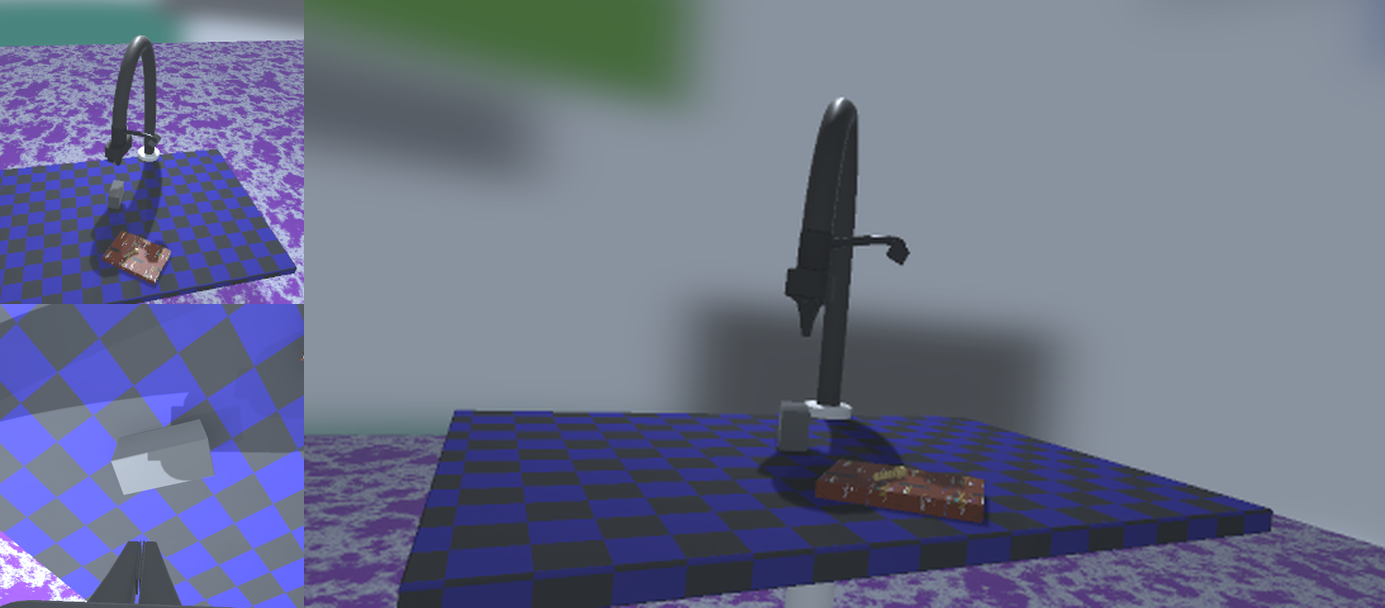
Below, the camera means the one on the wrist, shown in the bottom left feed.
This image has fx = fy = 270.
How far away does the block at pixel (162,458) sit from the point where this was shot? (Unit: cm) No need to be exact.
24 centimetres.

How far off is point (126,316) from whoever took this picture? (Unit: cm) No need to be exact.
24 centimetres.

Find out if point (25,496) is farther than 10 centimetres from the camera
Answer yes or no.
Yes.

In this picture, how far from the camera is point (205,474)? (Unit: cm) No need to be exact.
25 centimetres.

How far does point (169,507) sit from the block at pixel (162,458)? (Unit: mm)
110 millimetres.

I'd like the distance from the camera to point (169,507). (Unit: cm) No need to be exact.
33 centimetres.

